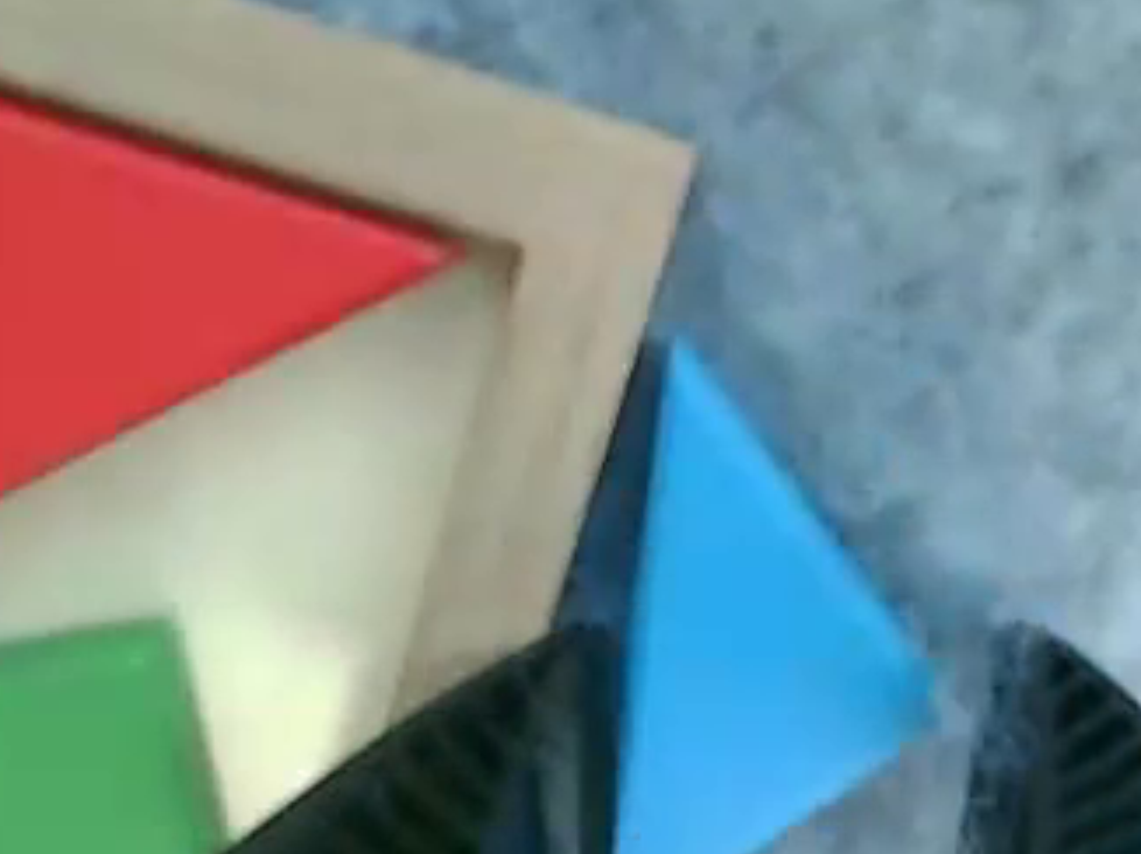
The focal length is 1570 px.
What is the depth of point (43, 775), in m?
0.120
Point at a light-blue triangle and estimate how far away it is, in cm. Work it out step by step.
Position in the image: (782, 684)
Edge pixels: (629, 650), (928, 684)
Span in the image = sqrt((928 - 629)**2 + (684 - 650)**2) = 301 px
Real span ~ 2.3 cm
Depth = focal length * real span / span in the image = 1570 * 2.3 / 301 = 12.0 cm
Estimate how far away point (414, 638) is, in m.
0.120
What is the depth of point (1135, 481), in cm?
12.8
